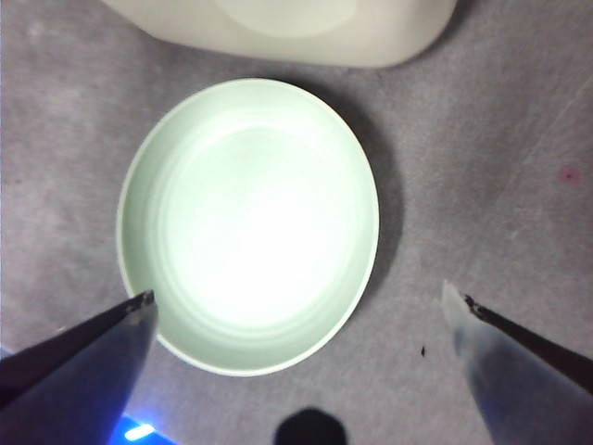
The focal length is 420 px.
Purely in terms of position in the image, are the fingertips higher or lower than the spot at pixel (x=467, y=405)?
higher

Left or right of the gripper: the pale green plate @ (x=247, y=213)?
left

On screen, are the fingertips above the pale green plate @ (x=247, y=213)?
no

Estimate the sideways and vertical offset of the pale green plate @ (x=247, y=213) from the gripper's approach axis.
40 millimetres left, 32 millimetres down

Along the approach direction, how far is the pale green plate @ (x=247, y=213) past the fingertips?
170 millimetres

